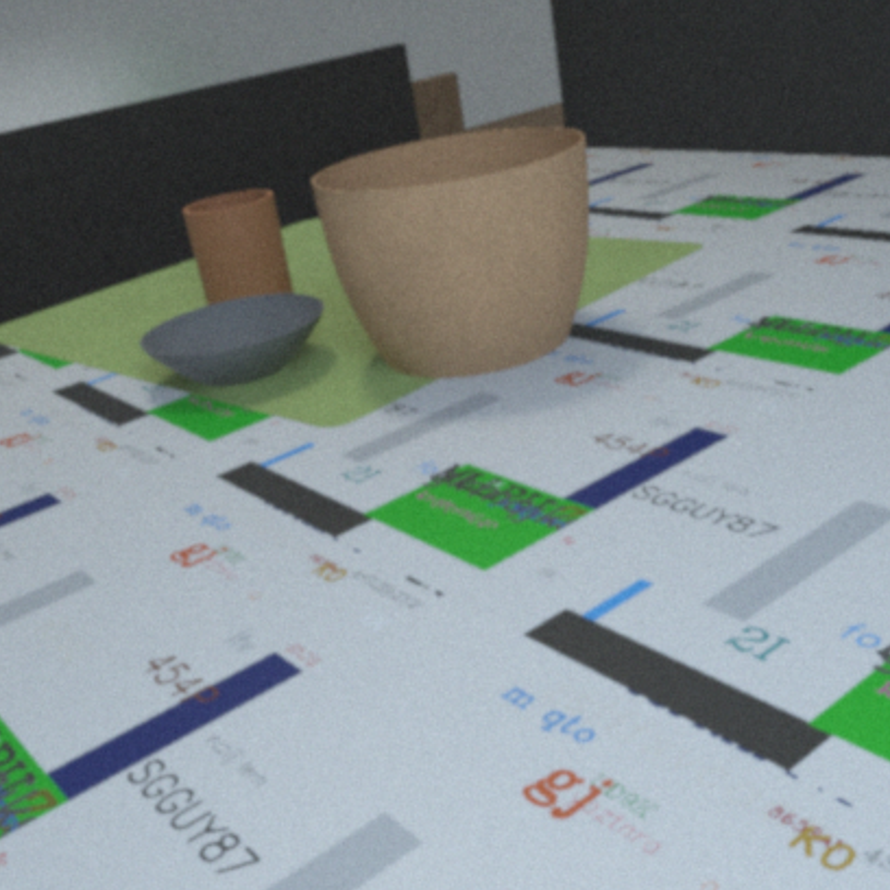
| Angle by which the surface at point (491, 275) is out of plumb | 9 degrees |
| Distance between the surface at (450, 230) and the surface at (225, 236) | 28.9 cm |
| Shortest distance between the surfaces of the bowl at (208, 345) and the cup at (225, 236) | 7.0 cm |
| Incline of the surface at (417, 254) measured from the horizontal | 85 degrees |
